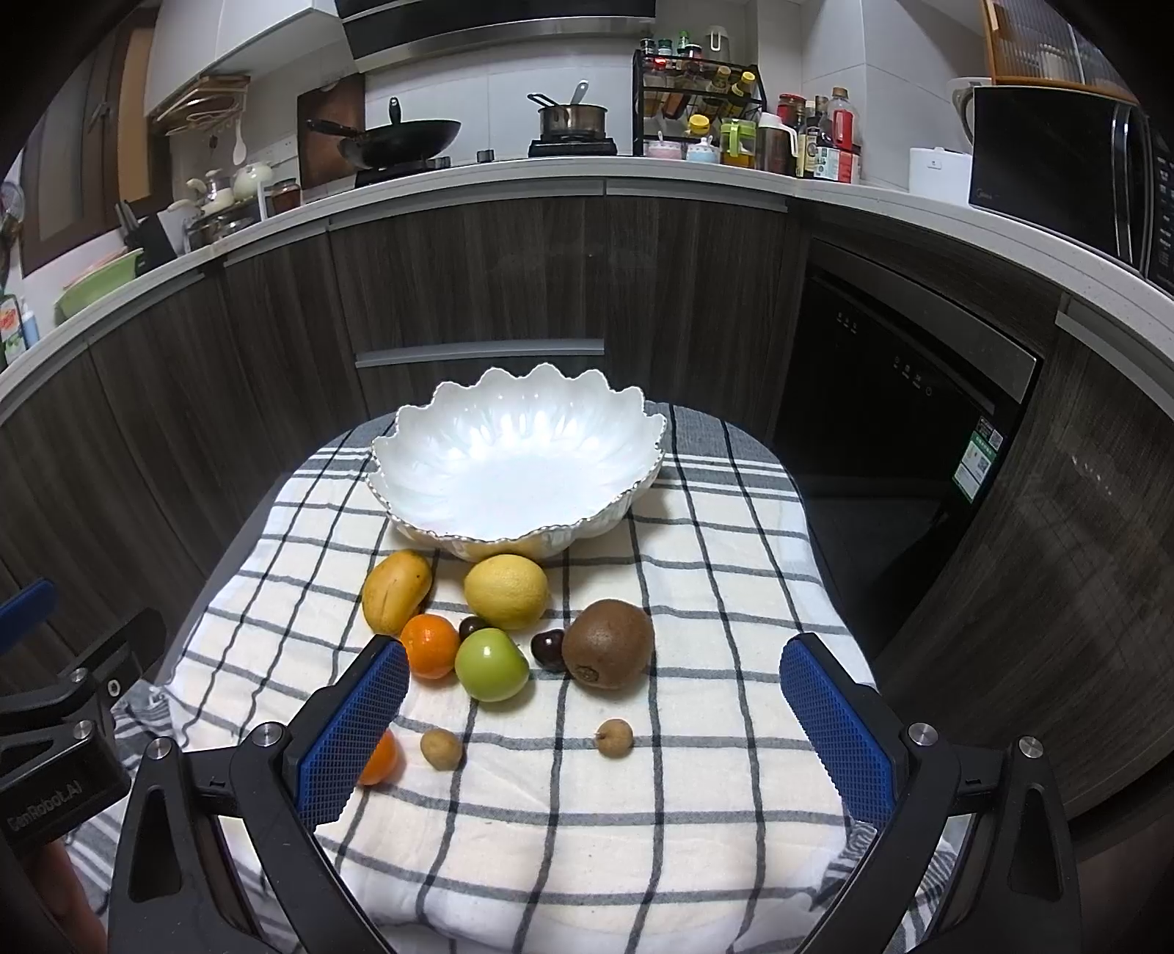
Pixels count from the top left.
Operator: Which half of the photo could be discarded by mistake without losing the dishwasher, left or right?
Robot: left
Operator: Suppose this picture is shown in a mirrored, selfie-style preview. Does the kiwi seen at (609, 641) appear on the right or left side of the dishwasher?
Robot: right
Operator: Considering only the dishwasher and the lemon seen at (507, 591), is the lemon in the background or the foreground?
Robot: the foreground
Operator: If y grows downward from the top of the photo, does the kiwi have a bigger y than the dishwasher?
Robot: yes
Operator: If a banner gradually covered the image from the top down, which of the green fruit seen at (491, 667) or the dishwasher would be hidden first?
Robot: the dishwasher
